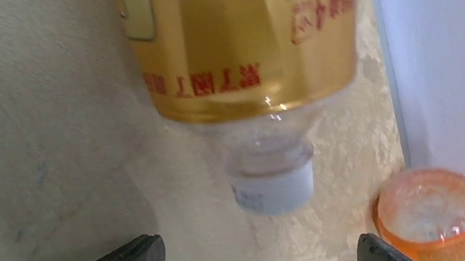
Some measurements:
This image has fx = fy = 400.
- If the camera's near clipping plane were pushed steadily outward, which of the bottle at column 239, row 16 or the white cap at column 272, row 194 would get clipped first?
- The bottle.
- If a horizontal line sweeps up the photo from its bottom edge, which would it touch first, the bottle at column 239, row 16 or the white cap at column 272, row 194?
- The white cap.
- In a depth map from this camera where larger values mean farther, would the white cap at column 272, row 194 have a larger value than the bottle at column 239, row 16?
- Yes.
